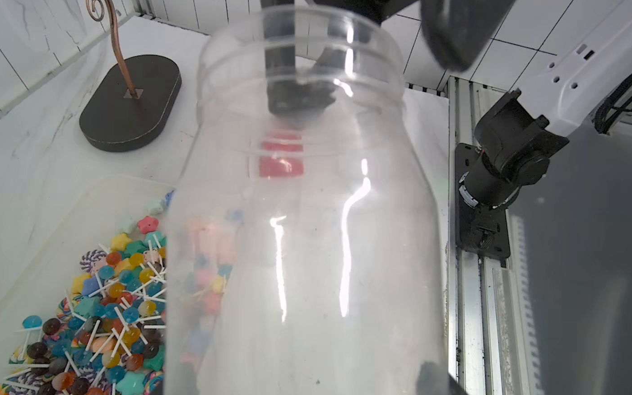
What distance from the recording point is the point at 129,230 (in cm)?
36.7

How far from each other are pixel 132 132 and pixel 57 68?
25.1cm

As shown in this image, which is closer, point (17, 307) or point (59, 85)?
point (17, 307)

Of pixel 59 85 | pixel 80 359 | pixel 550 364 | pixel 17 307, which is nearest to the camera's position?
pixel 80 359

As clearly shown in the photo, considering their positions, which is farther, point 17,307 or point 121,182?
point 121,182

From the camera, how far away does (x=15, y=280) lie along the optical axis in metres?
0.32

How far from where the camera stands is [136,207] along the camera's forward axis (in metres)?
0.39

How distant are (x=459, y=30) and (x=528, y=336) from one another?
41.8cm

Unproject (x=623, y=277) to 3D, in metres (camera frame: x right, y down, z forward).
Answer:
(0.417, 0.102, 0.429)

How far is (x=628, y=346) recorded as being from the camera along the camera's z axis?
0.38 meters

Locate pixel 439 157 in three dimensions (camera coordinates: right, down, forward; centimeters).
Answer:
(20.4, -6.1, 51.7)

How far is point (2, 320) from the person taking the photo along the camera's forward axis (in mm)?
295

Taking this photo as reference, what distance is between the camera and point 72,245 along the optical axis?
34.8 centimetres

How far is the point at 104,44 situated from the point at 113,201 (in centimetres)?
36.4

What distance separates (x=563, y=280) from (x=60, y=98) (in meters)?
0.79

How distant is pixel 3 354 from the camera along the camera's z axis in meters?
0.28

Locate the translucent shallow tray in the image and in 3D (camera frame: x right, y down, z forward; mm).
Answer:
(51, 232), at (-320, 40, 353)

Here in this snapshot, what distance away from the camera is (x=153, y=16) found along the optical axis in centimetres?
73.2
